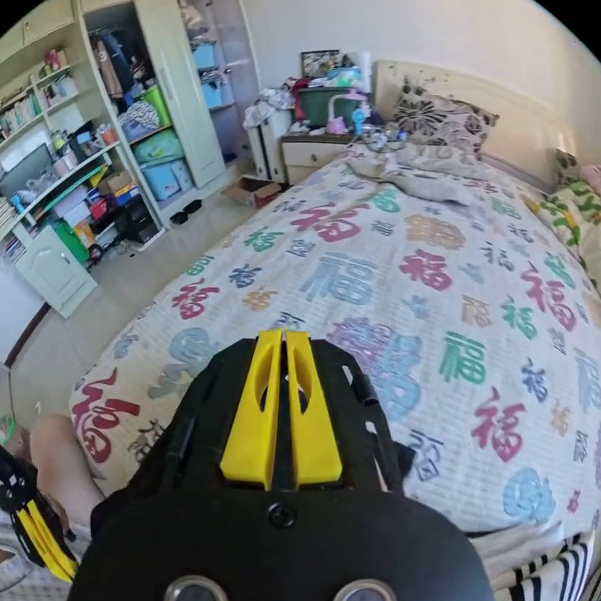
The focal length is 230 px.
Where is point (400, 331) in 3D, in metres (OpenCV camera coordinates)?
(0.176, 0.051, 0.384)

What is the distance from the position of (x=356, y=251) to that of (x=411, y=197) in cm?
40.0

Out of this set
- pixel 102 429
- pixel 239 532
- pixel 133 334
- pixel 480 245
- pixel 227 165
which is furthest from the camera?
pixel 227 165

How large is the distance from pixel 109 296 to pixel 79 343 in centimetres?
39.0

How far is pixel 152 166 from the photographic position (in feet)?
4.94

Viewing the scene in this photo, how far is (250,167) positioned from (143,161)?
1.12 m

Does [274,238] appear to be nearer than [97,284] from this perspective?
Yes

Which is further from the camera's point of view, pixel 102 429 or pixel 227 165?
pixel 227 165

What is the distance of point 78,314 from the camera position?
1.22 meters

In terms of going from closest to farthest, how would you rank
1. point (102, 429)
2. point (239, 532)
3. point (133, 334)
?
point (239, 532)
point (102, 429)
point (133, 334)

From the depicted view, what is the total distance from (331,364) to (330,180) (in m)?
0.94

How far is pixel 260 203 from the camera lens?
65.01 inches

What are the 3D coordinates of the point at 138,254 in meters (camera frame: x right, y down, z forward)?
(-1.265, -0.408, 1.559)

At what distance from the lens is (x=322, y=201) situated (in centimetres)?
73.2

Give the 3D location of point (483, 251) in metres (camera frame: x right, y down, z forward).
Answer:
(0.495, -0.151, 0.517)

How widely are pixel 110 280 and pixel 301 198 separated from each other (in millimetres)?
1588

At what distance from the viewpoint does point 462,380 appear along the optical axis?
310 mm

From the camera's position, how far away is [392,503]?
40mm

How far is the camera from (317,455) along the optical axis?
0.06m

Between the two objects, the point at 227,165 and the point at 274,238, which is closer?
the point at 274,238

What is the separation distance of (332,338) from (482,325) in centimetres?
30.2

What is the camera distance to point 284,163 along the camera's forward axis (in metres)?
1.58

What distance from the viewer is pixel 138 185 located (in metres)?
1.41
